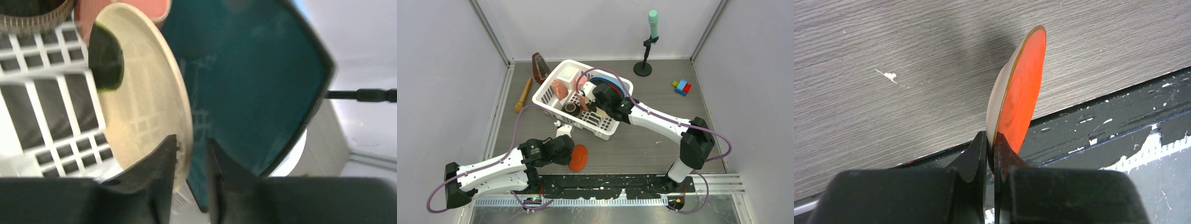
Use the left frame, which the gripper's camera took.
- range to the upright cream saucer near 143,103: 0.17 m
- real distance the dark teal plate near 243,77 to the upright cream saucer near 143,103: 0.08 m
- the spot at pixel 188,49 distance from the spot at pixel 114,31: 0.07 m
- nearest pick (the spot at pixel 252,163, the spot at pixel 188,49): the spot at pixel 252,163
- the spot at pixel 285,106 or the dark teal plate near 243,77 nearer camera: the spot at pixel 285,106
